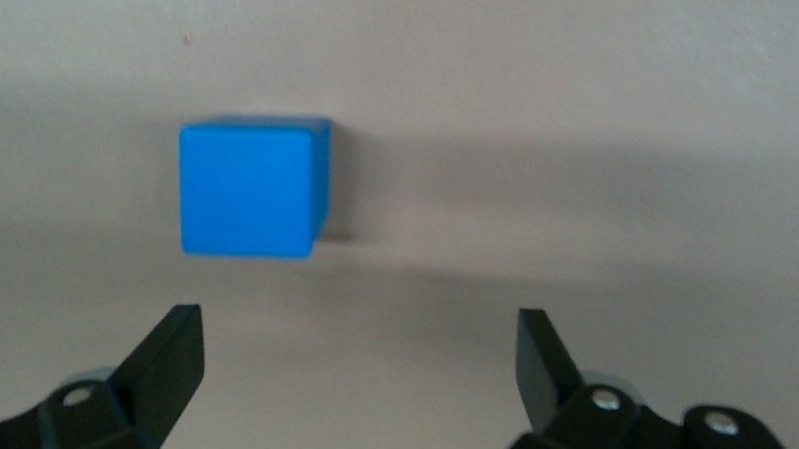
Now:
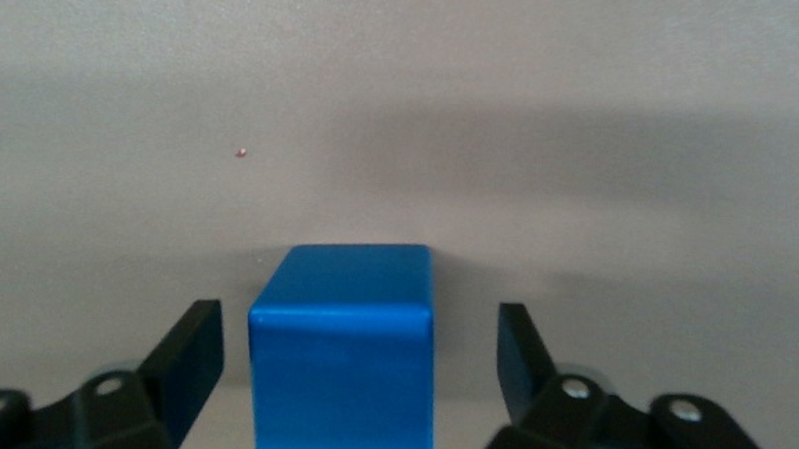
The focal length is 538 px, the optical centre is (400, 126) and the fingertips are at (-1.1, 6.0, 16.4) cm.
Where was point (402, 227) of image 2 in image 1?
[310, 104]
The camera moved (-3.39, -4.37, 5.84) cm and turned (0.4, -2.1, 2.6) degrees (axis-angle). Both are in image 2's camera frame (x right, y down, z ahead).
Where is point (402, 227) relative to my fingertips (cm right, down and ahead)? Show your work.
Match in image 1: (310, 104)
Lens distortion: small
Without the rotation = (310, 104) rotated by (-0.4, 2.1, -2.6) degrees = (329, 112)
Disparity in y = 112 - 227 = -115 px
Pixels from centre = 112 - 126 = -14 px
Depth = (focal length * move down - pixels from centre * move ahead) / disparity = (538 * (-4.37) - (-14) * 5.84) / (-115) = (-2351.06 - (-81.76)) / (-115) = -2269.3 / (-115) = 19.7 cm
Right of the camera = (x - centre x) * depth / focal length = (402 - 400) * 19.7 / 538 = 0.1 cm
Down from the camera = (y - centre y) * depth / focal length = (227 - 126) * 19.7 / 538 = 3.7 cm
From the fingertips = (right, down, depth) - fingertips = (0.1, 3.7, 19.7) - (-1.1, 6.0, 16.4) = (1.2, -2.3, 3.3) cm
Between the fingers? no
